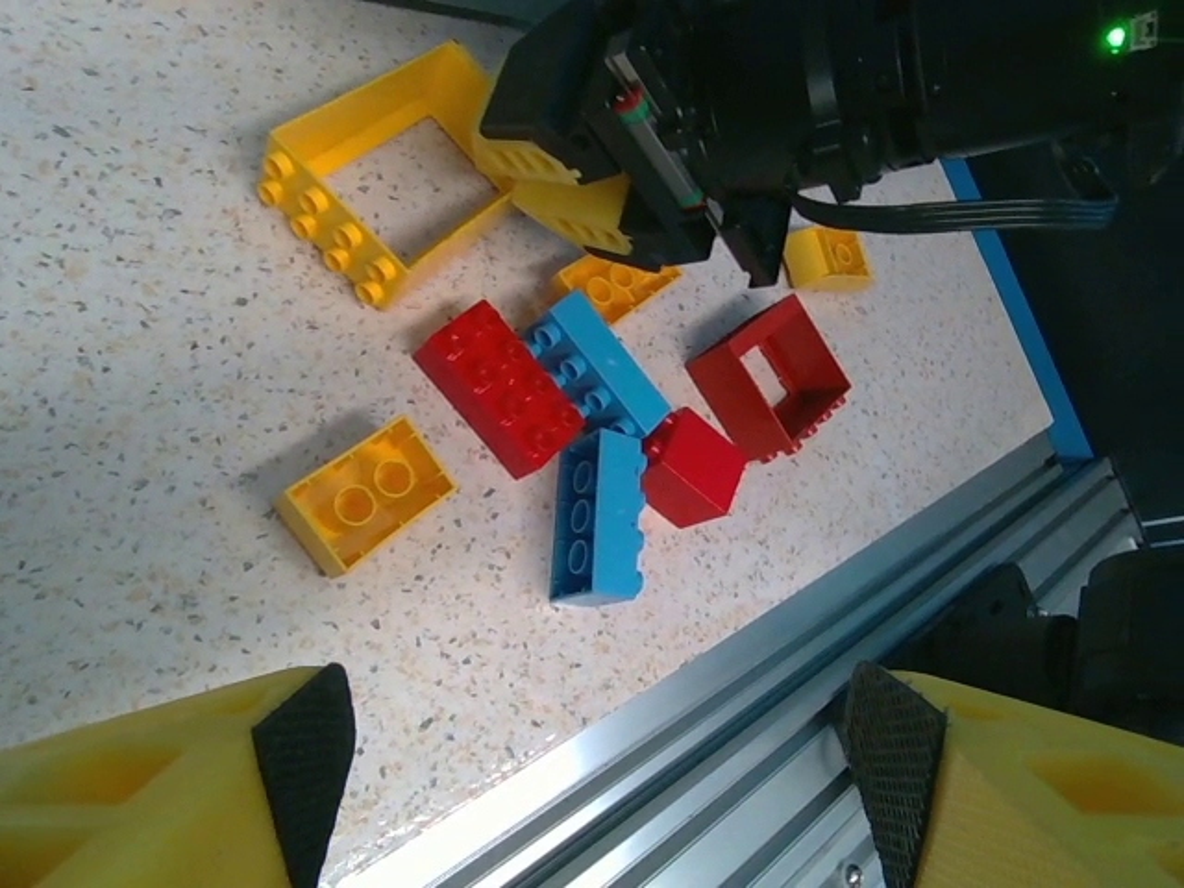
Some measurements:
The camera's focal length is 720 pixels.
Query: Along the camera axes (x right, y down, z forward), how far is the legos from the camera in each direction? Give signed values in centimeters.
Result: [-3.4, -2.0, 27.2]
